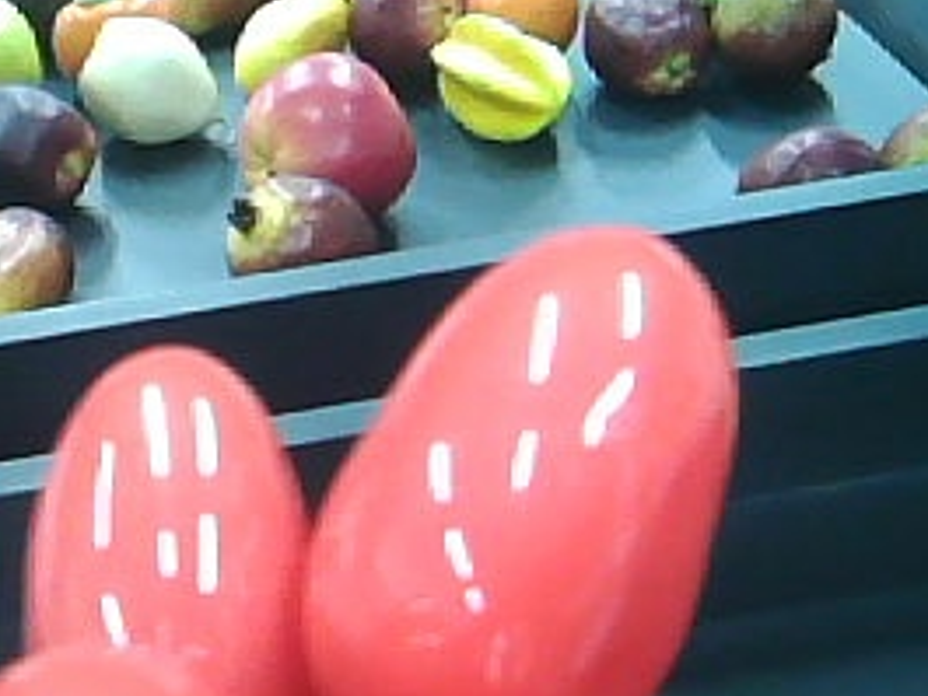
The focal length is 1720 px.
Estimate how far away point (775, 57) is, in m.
1.083
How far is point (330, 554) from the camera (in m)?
0.109
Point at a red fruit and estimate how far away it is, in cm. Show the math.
Location: (516, 526)
Edges: (365, 435), (694, 599)
Apparent size = sqrt((694 - 365)^2 + (599 - 435)^2) = 368 px
True size: about 2.4 cm
Depth = focal length * true size / apparent size = 1720 * 2.4 / 368 = 11.2 cm
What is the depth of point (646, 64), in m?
1.086
